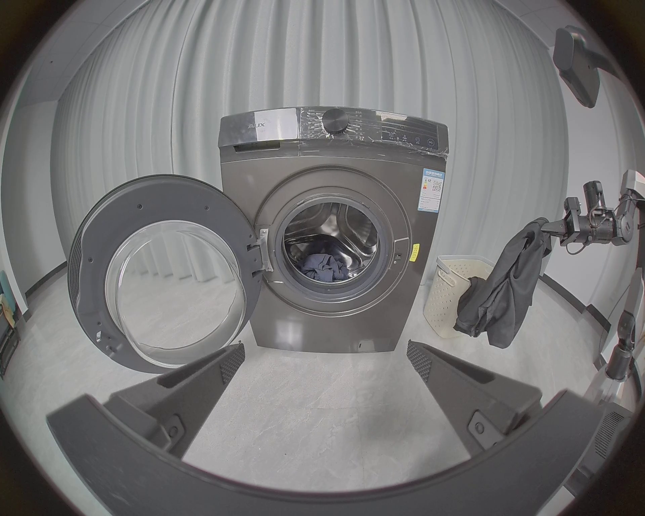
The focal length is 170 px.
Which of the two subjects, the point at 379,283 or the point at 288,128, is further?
the point at 379,283

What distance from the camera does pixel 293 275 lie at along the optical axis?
545 mm

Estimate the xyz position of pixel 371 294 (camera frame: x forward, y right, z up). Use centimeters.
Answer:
(53.9, 15.5, -11.8)

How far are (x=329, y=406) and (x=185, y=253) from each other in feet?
4.01

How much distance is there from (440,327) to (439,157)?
2.454 feet

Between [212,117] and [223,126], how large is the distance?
668mm

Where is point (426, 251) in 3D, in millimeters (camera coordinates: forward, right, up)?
(464, 305, 17)

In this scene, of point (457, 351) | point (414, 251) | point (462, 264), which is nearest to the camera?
point (414, 251)

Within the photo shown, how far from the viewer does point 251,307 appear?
466mm

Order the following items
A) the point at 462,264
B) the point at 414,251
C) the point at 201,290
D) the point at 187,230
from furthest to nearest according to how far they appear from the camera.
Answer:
1. the point at 201,290
2. the point at 462,264
3. the point at 414,251
4. the point at 187,230

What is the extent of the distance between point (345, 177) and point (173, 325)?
42.49 inches

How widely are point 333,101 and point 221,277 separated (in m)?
1.27

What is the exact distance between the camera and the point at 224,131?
0.34m

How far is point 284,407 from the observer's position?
1.535 feet

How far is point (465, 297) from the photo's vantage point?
57.4cm

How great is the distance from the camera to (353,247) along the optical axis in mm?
789

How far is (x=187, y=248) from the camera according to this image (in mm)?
971

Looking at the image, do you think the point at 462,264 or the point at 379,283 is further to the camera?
the point at 462,264

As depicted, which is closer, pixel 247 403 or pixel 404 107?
pixel 247 403

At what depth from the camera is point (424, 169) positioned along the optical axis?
1.207 feet

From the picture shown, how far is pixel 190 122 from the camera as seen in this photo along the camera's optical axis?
69.1cm

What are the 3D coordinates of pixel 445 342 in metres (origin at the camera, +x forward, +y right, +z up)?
(0.695, 0.605, -0.415)

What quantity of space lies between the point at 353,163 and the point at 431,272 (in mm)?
1060
